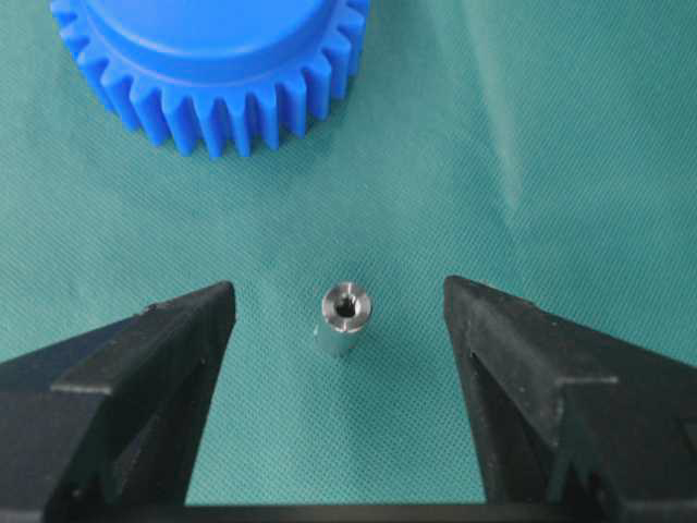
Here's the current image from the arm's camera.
Input: camera distance: point x=82, y=27 less than point x=503, y=50? Yes or no?
Output: Yes
Input: camera distance: point x=162, y=106 less than point x=585, y=86? Yes or no?
Output: Yes
Input: How far from the camera would you say point x=502, y=270 is (mm)? No need to be exact.
Output: About 205 mm
